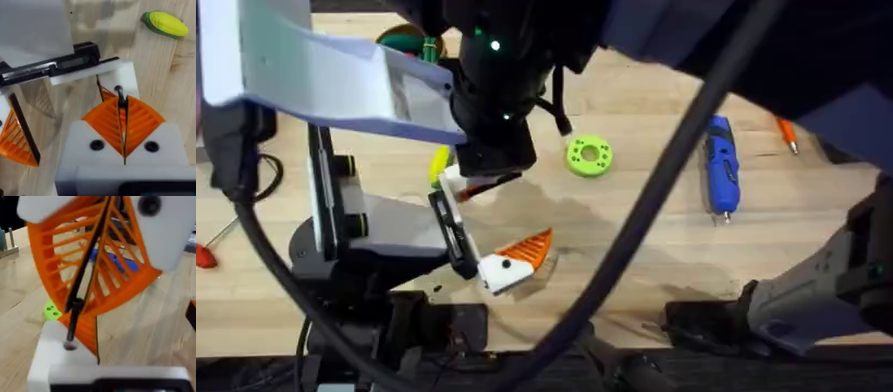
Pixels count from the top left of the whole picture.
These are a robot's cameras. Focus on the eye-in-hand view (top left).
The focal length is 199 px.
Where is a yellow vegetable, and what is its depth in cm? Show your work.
Position in the image: (165, 24)
Edge pixels: (141, 15), (188, 32)
Size in pixels = √((188 − 141)² + (32 − 15)²) = 50 px
Physical size ≈ 9.2 cm
Distance from the camera = focal length × physical size / size in pixels = 199 × 9.2 / 50 = 36.6 cm
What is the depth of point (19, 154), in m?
0.223
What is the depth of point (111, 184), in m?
0.107
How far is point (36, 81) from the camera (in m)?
0.372
